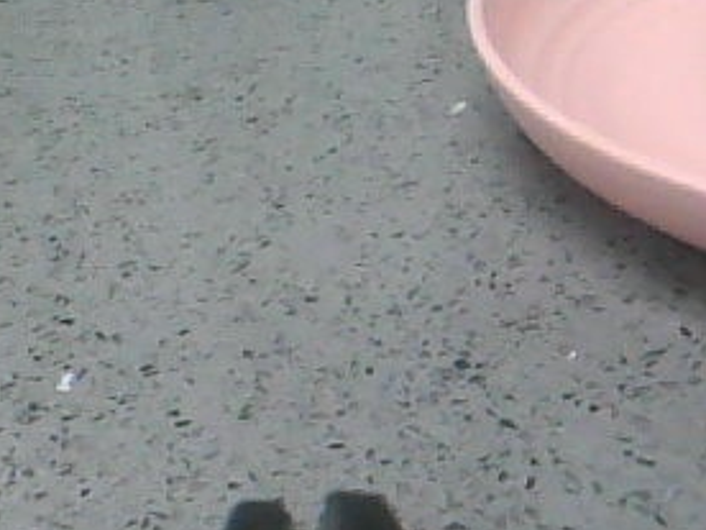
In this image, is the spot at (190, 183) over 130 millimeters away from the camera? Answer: yes
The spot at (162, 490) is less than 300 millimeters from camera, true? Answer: yes
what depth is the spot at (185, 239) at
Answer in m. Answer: 0.255 meters
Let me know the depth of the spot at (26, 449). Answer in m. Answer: 0.203 meters
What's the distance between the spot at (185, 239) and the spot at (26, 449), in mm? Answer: 66 millimeters
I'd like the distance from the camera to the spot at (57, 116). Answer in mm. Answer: 307 millimeters
